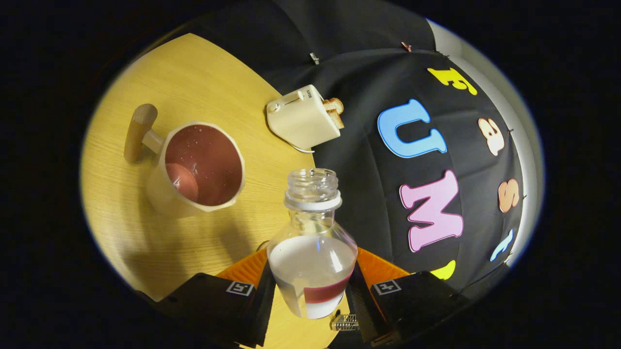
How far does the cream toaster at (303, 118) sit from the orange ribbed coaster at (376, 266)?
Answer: 38.2 centimeters
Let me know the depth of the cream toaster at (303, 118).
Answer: 37.0 centimeters
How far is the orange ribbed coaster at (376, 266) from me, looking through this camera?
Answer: 9.1 centimeters
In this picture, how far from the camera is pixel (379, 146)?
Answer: 64.3 centimeters
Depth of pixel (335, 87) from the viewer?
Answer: 74.0 centimeters
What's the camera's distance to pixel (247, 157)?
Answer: 30.4 centimeters
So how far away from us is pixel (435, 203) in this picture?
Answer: 53.7 centimeters
